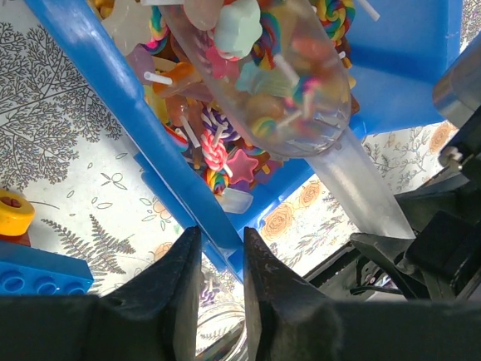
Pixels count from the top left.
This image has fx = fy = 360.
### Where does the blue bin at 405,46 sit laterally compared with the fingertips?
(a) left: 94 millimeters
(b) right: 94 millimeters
b

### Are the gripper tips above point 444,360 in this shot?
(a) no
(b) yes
b

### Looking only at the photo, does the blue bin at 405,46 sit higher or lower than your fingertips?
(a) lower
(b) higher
b

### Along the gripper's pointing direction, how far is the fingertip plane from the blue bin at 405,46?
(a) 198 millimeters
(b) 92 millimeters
b

